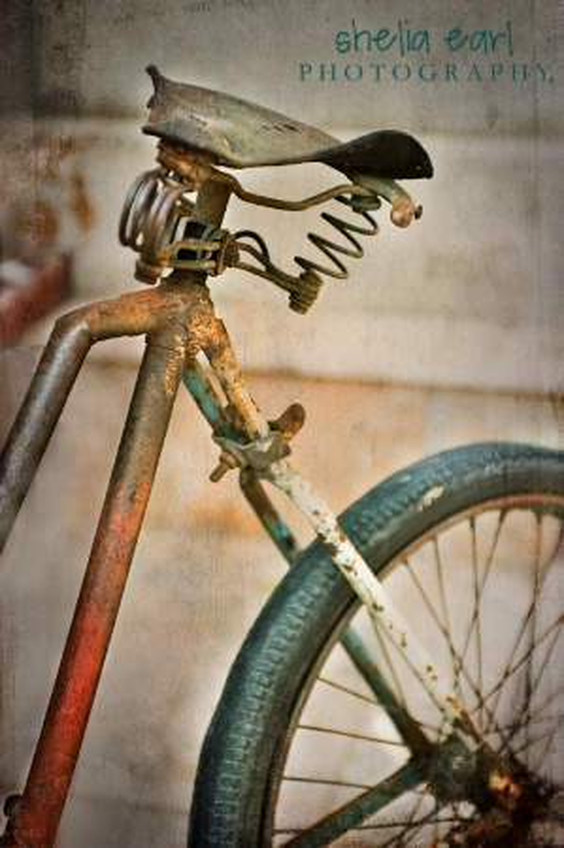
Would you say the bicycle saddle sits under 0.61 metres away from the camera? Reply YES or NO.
NO

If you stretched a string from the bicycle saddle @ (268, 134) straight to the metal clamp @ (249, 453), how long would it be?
0.25 metres

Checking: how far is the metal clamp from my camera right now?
1.22 metres

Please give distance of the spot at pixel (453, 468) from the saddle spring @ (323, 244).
0.22 metres

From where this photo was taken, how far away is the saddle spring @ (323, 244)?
1.25 metres

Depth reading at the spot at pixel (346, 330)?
1.40 metres

